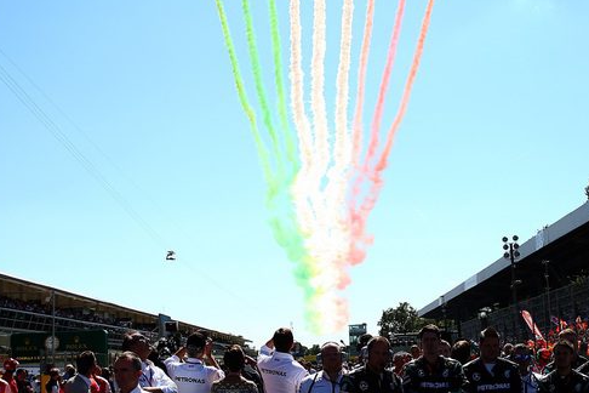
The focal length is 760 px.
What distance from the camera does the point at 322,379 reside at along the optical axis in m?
7.68

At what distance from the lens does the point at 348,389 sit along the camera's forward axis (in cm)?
726

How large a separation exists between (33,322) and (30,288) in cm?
472

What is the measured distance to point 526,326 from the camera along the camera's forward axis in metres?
32.3

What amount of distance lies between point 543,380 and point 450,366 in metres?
1.23

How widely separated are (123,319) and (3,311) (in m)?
23.9

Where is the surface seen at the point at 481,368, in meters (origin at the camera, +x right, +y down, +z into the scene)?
(1.90, 1.74, 7.62)

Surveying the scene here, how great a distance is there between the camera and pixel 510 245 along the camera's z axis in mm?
38815

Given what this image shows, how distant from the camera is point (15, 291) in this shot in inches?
2283

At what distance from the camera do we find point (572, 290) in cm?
2865

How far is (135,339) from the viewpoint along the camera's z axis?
8.98 meters

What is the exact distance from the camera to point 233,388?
785 centimetres

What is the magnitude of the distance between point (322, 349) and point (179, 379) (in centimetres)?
174

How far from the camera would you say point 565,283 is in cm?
6098

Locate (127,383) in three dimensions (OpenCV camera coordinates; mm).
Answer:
(-1334, 1509, 6262)

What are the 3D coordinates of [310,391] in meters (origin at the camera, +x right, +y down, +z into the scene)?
(0.17, 1.96, 7.72)
